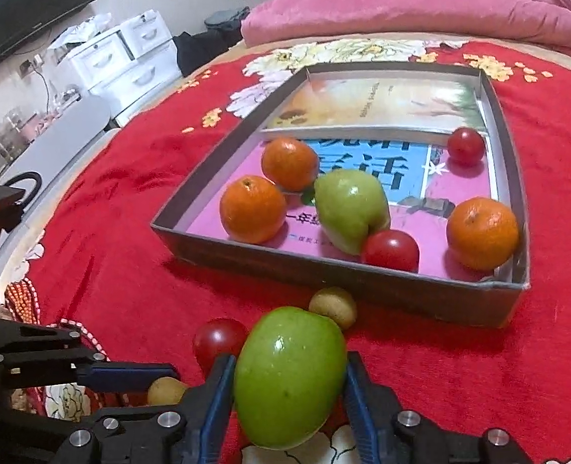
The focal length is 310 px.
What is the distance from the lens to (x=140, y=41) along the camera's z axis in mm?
1177

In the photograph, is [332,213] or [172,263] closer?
[332,213]

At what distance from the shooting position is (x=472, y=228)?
125 mm

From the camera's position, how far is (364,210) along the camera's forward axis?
148 millimetres

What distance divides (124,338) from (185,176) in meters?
0.20

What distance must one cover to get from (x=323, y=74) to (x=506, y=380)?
14.89 inches

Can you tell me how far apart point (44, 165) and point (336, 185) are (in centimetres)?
124.6

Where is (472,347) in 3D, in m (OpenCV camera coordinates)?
(0.088, 0.050, 0.117)

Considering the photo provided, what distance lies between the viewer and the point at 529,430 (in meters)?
0.08

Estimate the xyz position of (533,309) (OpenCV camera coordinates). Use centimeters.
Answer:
(12.3, 3.3, 11.2)

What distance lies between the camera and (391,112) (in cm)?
25.8

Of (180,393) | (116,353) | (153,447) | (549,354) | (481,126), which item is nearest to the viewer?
(153,447)

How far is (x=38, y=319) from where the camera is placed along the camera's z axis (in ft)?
0.76

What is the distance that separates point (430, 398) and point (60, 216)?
0.44 metres

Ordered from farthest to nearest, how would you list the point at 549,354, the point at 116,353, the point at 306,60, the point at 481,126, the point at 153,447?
the point at 306,60
the point at 481,126
the point at 116,353
the point at 549,354
the point at 153,447

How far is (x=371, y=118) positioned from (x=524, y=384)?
23.6 centimetres

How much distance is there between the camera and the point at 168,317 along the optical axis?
185 millimetres

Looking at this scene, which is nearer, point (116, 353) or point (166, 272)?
point (116, 353)

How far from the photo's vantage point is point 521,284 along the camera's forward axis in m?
0.10

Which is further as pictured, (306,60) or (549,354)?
(306,60)

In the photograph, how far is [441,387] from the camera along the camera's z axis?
0.11 meters

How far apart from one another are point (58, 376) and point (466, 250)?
222 mm

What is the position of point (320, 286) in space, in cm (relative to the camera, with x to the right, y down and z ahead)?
(1.8, 2.8, 15.7)
